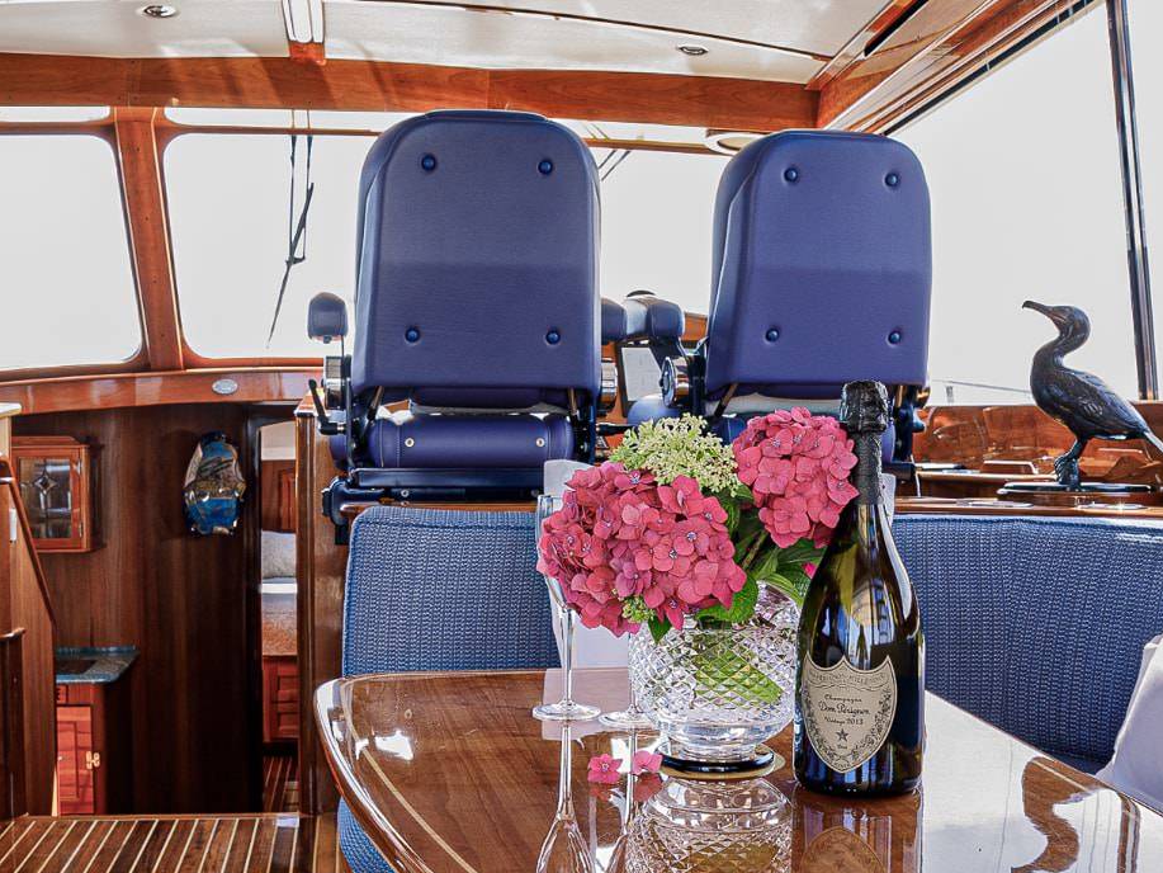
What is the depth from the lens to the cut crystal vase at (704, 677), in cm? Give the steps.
Edges: (761, 585), (760, 766)
True size across the view ~ 14.7 cm
Size in pixels = sqrt((761 - 760)**2 + (766 - 585)**2) = 181 px
Focal length ~ 1190 px
Distance = focal length * true size / size in pixels = 1190 * 14.7 / 181 = 96.6 cm
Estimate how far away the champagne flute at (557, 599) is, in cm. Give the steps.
Edges: (543, 501), (586, 721)
True size across the view ~ 21.4 cm
Size in pixels = sqrt((586 - 543)**2 + (721 - 501)**2) = 224 px
Distance = focal length * true size / size in pixels = 1190 * 21.4 / 224 = 113.7 cm
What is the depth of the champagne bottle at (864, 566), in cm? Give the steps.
Edges: (859, 382), (859, 797)
True size across the view ~ 33.3 cm
Size in pixels = 797 - 382 = 415 px
Distance = focal length * true size / size in pixels = 1190 * 33.3 / 415 = 95.5 cm
